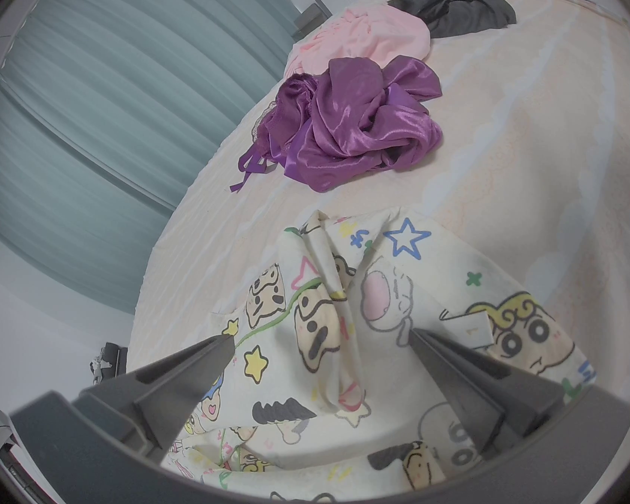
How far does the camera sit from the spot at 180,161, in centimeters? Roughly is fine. Around 113 cm.
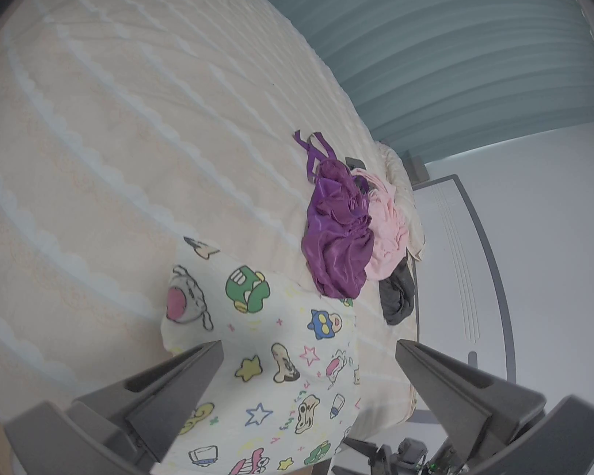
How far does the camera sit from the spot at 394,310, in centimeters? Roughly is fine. Around 47 cm.
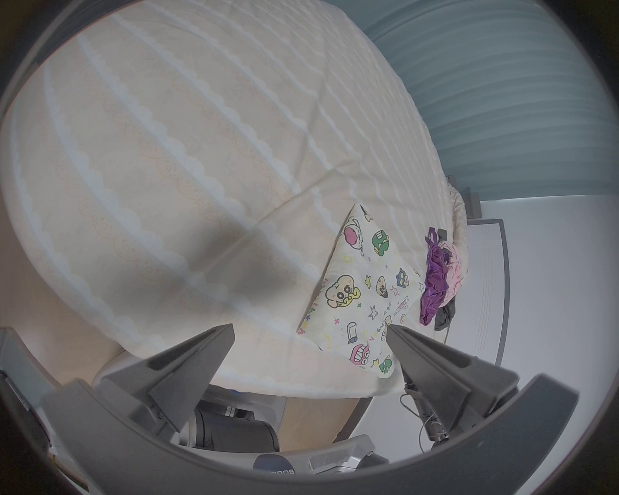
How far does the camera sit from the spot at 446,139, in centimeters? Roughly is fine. Around 98 cm.
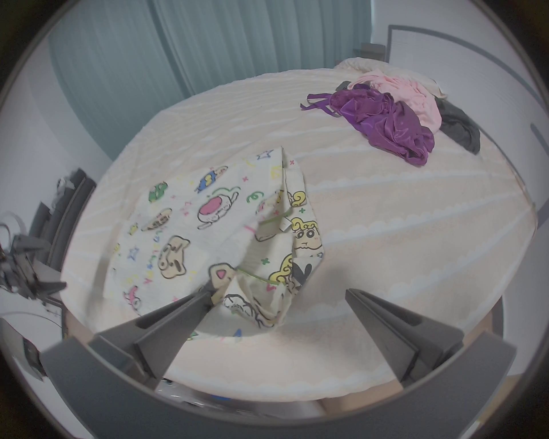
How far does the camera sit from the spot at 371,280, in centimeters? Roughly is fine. Around 13 cm.
